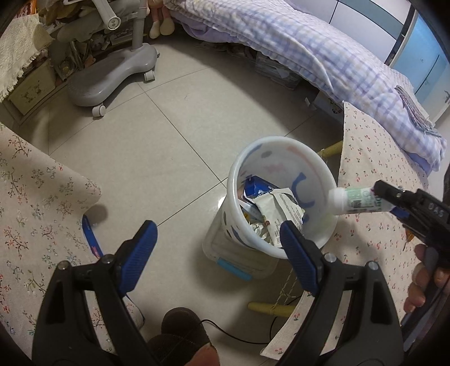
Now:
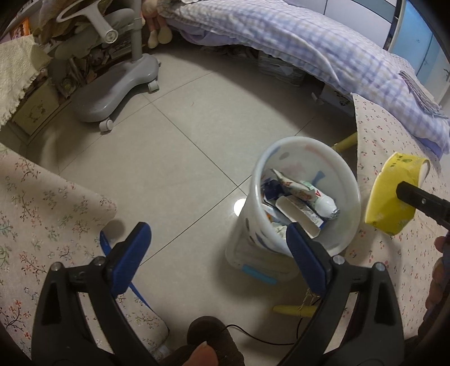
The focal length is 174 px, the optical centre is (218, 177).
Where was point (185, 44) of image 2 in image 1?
[186, 38]
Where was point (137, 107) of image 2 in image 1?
[131, 96]
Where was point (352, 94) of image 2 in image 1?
[344, 102]
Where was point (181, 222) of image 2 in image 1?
[162, 211]
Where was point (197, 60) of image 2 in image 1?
[195, 55]
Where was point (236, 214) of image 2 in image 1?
[217, 208]
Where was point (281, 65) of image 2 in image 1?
[278, 67]
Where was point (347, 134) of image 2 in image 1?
[335, 141]
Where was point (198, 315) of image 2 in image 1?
[173, 306]
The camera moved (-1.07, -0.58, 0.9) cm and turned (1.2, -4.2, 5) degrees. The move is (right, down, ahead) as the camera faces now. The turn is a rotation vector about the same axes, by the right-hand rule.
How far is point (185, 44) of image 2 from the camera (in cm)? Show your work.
Match in image 1: (186, 38)
Lens distortion: too large to triangulate
Depth ≈ 107.5 cm
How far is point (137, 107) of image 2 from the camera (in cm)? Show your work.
Match in image 1: (131, 96)
Lens distortion: too large to triangulate
Depth ≈ 73.1 cm
